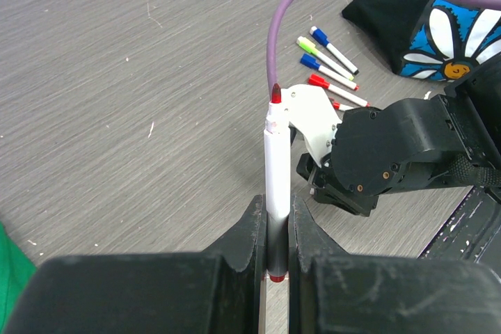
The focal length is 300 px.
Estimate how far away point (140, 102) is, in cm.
41.9
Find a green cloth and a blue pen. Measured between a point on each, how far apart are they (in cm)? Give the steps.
Green cloth: at (10, 268), depth ≈ 29.9 cm
Blue pen: at (317, 34), depth ≈ 50.8 cm
Gap across the image ≈ 46.9 cm
Depth gap = 50.8 - 29.9 = 20.9 cm
Total distance = sqrt(gap across the image^2 + depth gap^2) = sqrt(46.9^2 + 20.9^2) = 51.3 cm
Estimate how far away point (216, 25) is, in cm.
49.1
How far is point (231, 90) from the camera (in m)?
0.451
